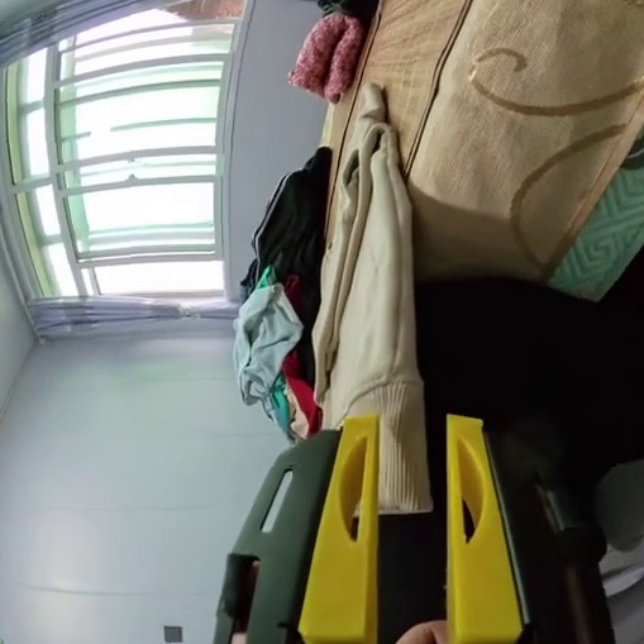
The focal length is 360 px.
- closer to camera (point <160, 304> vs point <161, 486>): Point <161, 486>
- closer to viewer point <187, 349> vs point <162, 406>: Point <162, 406>
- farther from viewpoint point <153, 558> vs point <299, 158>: Point <299, 158>
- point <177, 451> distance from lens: 2.5 meters
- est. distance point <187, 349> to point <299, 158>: 1.9 meters
